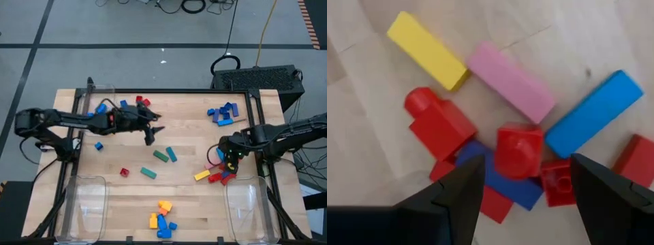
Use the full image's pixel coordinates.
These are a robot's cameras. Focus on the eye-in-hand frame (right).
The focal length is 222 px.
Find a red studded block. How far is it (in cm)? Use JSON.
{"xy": [517, 151], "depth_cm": 13.2}
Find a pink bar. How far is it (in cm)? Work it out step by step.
Position in the image: (511, 81)
Edge pixels: (476, 51), (549, 112)
Apparent span = √((549 - 476)² + (112 - 51)²) = 95 px
True span ≈ 7.3 cm
Depth = focal length × true span / apparent span = 222 × 7.3 / 95 = 17.1 cm
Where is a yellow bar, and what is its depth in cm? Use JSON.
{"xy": [427, 51], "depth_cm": 17.7}
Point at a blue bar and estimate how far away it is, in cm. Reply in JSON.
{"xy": [594, 112], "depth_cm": 16.1}
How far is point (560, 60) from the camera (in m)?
0.174
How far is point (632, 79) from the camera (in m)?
0.155
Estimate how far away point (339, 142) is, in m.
0.220
